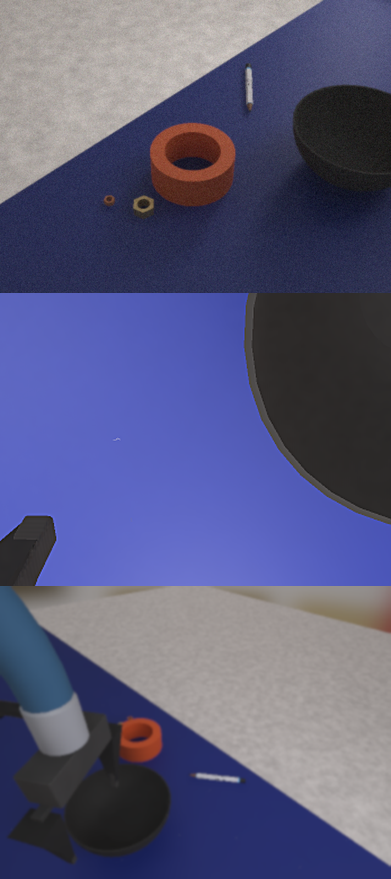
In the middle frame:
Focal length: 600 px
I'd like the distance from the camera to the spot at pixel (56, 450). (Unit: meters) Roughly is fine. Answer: 0.35m
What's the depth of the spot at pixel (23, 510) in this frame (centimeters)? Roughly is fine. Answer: 37cm
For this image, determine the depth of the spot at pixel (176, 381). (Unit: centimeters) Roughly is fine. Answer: 32cm
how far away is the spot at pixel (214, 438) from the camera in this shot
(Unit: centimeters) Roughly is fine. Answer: 34cm
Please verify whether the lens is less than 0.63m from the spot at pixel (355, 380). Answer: yes
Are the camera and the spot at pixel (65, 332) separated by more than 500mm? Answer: no
